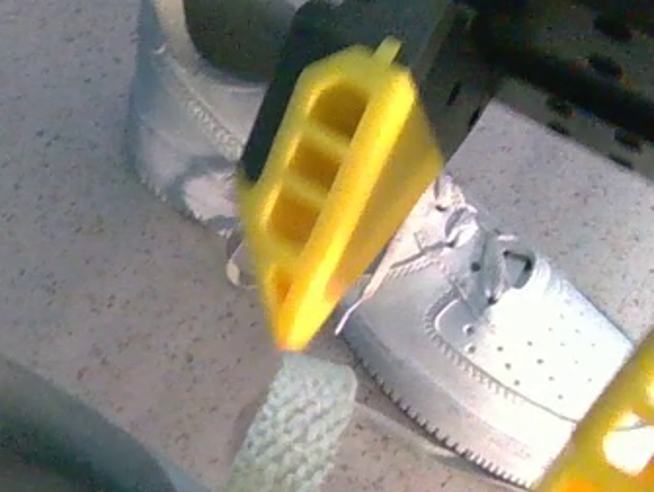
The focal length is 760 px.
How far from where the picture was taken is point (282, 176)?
0.507 ft

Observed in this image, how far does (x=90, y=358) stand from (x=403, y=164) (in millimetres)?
196

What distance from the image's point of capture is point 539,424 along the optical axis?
290 millimetres

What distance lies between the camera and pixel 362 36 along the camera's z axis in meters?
0.148

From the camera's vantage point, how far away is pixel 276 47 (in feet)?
1.078

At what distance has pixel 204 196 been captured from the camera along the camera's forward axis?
0.345 meters

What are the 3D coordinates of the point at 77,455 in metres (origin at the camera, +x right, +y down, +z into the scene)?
(-0.067, 0.056, 0.194)

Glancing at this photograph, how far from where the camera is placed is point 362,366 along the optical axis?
1.108 feet

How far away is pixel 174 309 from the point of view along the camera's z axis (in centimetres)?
33.4

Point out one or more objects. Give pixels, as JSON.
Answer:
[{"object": "white lace", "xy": [282, 465]}]

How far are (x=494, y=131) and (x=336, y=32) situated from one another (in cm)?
32.4

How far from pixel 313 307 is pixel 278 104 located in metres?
0.042

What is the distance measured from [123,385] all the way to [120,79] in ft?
0.630

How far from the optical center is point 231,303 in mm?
343

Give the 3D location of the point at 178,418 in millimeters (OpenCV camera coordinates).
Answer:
(-60, 70, 301)

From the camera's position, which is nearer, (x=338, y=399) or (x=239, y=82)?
(x=338, y=399)

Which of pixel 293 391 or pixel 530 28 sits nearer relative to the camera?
pixel 293 391

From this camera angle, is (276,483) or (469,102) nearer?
(276,483)
